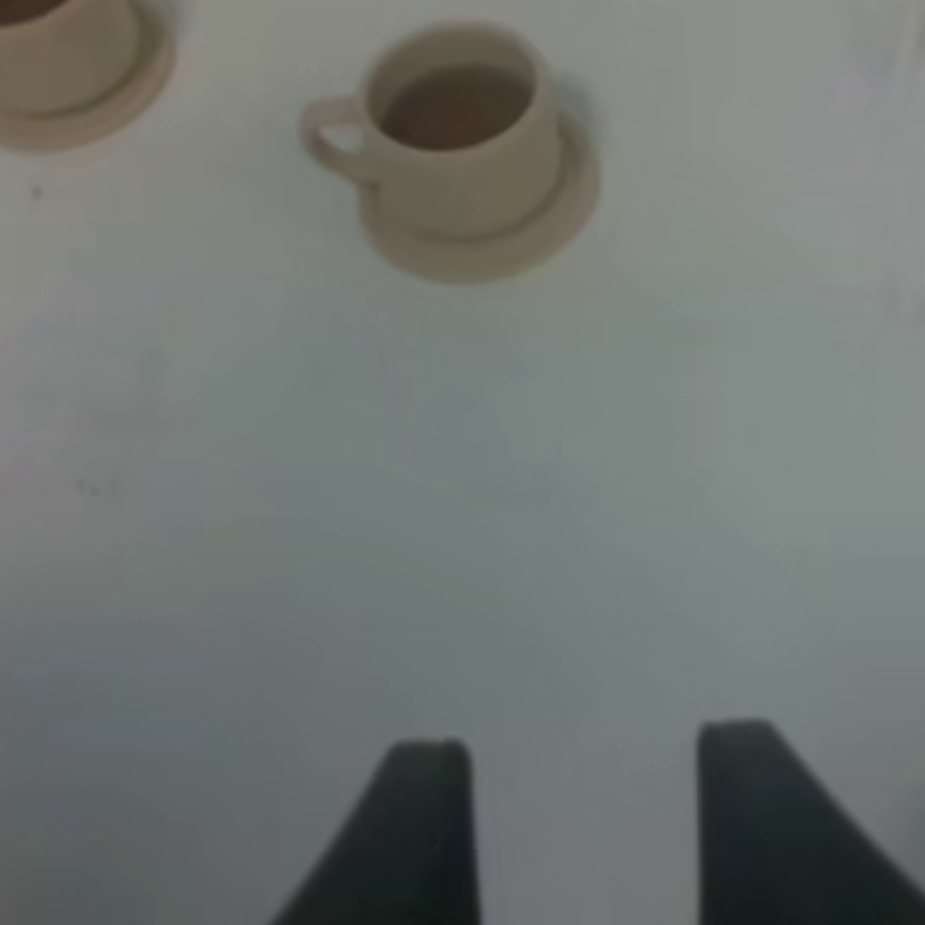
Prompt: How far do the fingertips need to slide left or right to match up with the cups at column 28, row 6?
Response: With respect to the gripper tips, the lateral displacement of the cups at column 28, row 6 is 14.6 centimetres left.

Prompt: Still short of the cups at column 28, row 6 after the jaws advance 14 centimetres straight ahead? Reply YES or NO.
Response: YES

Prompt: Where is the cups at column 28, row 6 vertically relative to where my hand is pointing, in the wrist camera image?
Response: The vertical component of the cups at column 28, row 6's offset from the gripper axis, in the wrist image, is 2.2 centimetres up.

